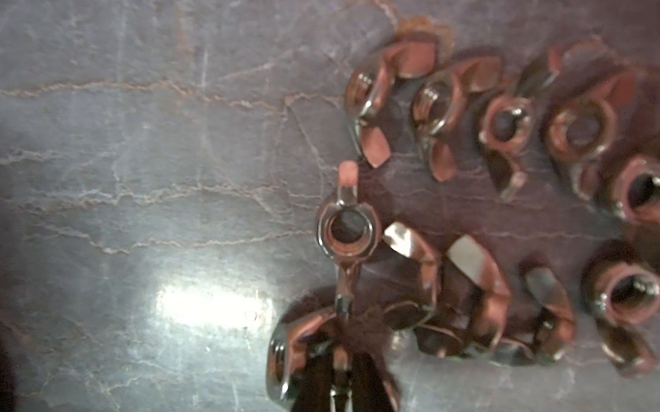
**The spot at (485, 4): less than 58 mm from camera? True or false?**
false

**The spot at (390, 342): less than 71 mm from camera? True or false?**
false

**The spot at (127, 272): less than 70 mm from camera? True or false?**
false

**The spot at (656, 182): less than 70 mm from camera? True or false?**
false

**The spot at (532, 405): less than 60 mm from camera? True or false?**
false

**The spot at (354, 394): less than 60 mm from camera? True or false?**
false

